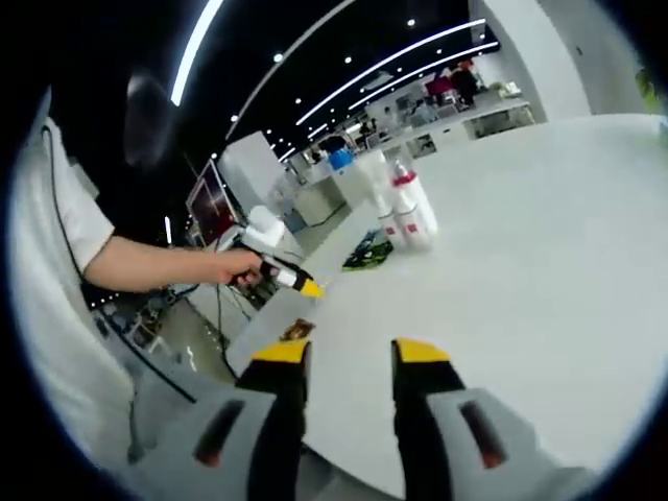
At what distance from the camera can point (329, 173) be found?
3254 millimetres

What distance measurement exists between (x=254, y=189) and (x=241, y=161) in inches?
27.35

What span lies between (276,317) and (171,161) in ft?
14.259

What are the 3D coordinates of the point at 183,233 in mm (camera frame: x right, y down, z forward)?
(-3784, -252, 3978)

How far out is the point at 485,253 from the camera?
27.4 centimetres

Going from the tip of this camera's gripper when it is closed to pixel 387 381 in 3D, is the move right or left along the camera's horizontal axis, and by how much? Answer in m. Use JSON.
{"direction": "right", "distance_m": 0.032}

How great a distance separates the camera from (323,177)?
10.912 ft

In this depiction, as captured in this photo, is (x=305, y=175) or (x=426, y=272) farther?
(x=305, y=175)

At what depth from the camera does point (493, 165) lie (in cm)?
50.0

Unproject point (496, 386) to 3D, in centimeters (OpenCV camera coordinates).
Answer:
(13.1, 12.6, 12.8)

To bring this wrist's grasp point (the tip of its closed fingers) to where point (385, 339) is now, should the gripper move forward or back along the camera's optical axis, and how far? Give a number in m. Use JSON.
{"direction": "forward", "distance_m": 0.125}

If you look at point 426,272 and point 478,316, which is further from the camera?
point 426,272

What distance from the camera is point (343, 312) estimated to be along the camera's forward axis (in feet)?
1.132

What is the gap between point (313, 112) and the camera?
484.1 cm

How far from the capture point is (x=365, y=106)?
16.323 ft

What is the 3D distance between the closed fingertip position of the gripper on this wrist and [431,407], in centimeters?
7.7

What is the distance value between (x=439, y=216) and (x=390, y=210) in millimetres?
139

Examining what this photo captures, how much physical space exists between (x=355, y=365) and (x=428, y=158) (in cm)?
98.5

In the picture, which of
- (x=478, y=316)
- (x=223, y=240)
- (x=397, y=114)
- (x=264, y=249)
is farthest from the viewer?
(x=397, y=114)

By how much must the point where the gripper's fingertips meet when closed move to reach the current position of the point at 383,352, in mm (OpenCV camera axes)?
(32, 74, 110)

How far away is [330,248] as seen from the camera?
613mm

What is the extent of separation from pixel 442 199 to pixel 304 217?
3.634 metres

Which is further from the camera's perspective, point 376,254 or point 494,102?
point 494,102

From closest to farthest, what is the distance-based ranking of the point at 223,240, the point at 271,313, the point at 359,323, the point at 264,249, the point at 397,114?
1. the point at 359,323
2. the point at 264,249
3. the point at 271,313
4. the point at 223,240
5. the point at 397,114

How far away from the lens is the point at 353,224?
67.8 centimetres

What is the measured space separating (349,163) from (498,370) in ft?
10.588

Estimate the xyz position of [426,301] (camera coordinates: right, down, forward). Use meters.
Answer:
(0.104, 0.076, 0.271)
